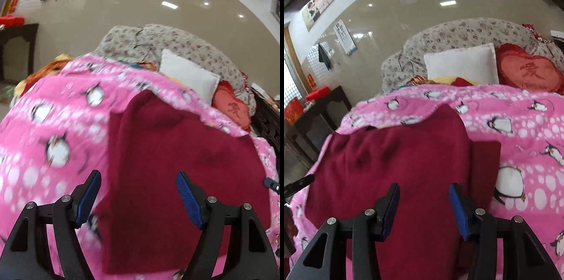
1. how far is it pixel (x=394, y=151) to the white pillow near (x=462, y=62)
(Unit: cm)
about 61.1 centimeters
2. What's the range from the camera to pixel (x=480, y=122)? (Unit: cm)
about 23.8 centimeters
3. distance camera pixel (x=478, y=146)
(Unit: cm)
about 15.3 centimeters
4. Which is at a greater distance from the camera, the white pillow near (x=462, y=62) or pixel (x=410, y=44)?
pixel (x=410, y=44)
